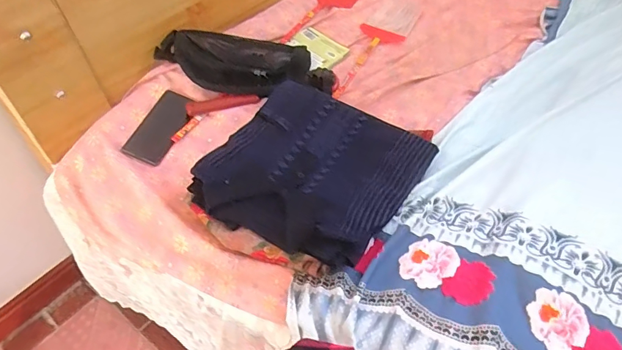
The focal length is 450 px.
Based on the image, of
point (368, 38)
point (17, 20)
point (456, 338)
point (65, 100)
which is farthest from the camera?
point (368, 38)

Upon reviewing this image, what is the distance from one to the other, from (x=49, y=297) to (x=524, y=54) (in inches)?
51.52

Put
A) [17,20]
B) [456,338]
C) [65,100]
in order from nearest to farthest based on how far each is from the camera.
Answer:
[456,338] → [17,20] → [65,100]

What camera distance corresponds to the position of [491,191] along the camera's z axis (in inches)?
29.40

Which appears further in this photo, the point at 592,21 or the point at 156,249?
the point at 592,21

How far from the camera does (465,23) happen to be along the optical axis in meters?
1.100

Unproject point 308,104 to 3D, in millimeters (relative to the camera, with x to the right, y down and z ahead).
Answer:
(-5, -130, 835)

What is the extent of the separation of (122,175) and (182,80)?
0.230 meters

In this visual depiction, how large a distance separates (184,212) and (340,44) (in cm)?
54.7

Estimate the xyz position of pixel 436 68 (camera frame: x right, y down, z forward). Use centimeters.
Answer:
(28.0, -23.6, 100.9)

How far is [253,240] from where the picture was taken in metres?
0.692

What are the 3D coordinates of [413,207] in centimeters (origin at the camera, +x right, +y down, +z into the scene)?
(16.9, 5.3, 74.7)

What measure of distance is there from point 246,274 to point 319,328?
141 mm

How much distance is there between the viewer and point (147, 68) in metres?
0.905

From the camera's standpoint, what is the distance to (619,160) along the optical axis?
2.600ft

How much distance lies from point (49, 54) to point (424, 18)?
2.682ft

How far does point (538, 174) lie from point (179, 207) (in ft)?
1.970

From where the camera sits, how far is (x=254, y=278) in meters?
0.688

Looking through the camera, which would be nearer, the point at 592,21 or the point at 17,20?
the point at 17,20

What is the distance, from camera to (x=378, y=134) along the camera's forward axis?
0.805 meters

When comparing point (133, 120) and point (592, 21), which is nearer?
point (133, 120)

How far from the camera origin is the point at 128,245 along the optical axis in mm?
761

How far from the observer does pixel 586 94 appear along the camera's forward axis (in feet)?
2.898
